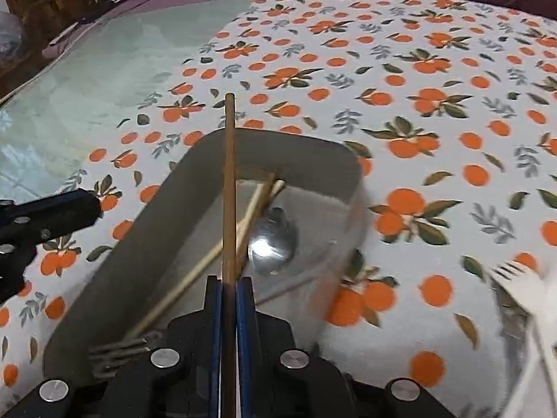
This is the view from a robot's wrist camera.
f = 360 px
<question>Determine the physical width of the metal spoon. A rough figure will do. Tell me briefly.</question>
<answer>The true width of the metal spoon is 3 cm.</answer>
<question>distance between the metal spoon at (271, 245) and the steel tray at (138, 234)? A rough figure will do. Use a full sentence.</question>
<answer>Measured point to point, the metal spoon and the steel tray are 9 cm apart.</answer>
